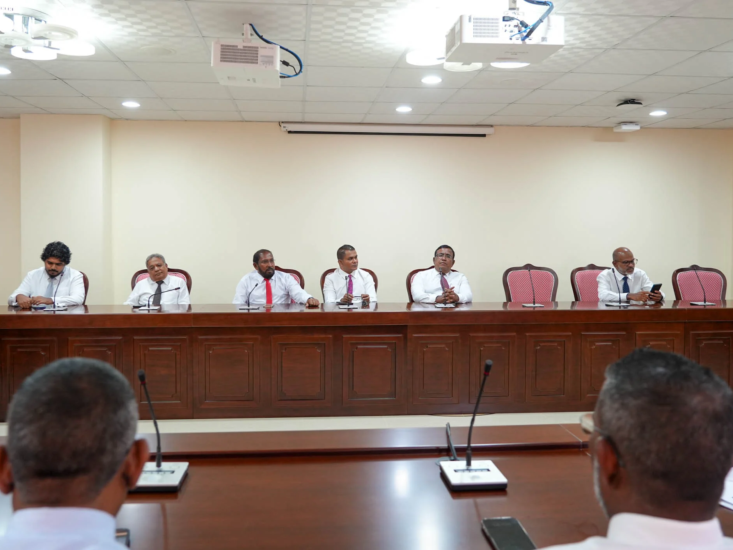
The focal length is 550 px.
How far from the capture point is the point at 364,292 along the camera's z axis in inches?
213

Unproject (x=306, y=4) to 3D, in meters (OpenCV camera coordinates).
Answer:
(-0.35, -1.56, 3.15)

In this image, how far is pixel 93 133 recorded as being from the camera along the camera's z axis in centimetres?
597

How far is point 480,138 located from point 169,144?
3.71 meters

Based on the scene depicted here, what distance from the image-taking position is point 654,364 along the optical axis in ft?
2.78

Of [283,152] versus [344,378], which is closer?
[344,378]

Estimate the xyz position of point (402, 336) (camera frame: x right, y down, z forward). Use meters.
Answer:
(0.27, 0.46, 4.06)

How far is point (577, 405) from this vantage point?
4.21 m

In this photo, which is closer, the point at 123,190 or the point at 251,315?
the point at 251,315

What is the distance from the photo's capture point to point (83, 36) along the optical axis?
143 inches

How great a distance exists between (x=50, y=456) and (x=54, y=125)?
20.4 feet

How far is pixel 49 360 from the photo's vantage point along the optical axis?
12.8ft

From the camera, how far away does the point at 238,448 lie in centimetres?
161

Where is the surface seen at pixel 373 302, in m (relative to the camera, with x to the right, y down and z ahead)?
(0.06, 0.24, 4.87)

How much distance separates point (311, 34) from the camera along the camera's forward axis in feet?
11.8

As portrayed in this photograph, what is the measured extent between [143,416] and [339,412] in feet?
4.69

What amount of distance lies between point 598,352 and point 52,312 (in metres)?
4.08

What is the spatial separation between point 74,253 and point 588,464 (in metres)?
5.90

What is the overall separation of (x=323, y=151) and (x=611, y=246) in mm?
3805

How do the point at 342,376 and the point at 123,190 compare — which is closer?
the point at 342,376

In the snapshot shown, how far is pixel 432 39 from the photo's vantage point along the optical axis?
3.72 metres
